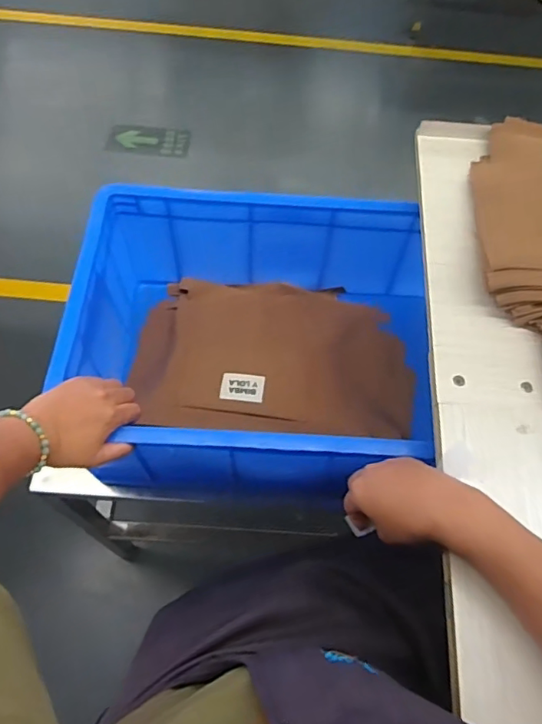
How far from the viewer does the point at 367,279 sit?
857 mm

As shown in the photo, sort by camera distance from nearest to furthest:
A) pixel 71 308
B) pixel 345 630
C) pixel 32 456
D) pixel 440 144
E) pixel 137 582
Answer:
pixel 32 456, pixel 345 630, pixel 71 308, pixel 440 144, pixel 137 582

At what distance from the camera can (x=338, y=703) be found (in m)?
0.271

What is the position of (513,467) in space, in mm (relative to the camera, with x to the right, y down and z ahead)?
(224, 98, 498)

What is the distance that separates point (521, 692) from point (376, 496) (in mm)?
179

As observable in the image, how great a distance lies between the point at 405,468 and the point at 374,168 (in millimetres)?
2055

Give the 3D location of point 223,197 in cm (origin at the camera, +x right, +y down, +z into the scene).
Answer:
(-6.3, -21.9, 71.8)

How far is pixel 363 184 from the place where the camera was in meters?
2.189

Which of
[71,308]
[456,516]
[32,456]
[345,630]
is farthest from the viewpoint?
[71,308]

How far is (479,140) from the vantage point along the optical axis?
27.57 inches

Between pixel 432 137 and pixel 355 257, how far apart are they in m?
0.193

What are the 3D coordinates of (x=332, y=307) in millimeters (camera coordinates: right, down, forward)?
(98, -88, 863)

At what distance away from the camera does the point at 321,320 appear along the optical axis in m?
0.840

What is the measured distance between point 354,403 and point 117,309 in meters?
0.369

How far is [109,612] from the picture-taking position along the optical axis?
3.894 feet

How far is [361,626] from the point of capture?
1.841 ft

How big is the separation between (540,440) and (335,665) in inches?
12.00

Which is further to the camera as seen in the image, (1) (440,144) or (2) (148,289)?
(2) (148,289)

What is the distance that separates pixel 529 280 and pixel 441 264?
0.093 m

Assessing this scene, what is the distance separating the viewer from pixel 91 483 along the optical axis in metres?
0.761

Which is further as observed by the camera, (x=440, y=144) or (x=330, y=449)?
(x=440, y=144)

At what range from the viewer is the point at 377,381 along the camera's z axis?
0.799 meters
